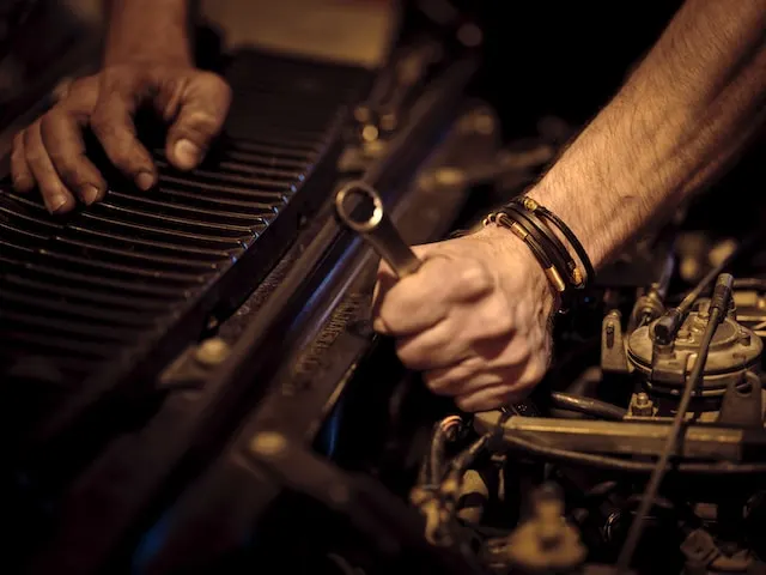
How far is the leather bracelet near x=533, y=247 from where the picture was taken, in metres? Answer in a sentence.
The z-distance from the camera to the leather bracelet near x=533, y=247 is 0.978 m.
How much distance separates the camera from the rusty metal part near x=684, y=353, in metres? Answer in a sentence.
The estimated depth of the rusty metal part near x=684, y=353 from the camera is 0.942 m.
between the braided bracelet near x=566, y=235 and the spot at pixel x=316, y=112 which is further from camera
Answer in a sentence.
Out of the braided bracelet near x=566, y=235 and the spot at pixel x=316, y=112, the one further from the camera is the spot at pixel x=316, y=112.
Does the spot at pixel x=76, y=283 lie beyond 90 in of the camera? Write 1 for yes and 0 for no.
0
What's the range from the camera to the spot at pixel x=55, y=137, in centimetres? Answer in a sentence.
The spot at pixel x=55, y=137 has a depth from the camera of 108.0 cm.
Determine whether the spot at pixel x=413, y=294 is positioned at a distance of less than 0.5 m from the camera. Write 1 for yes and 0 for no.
0
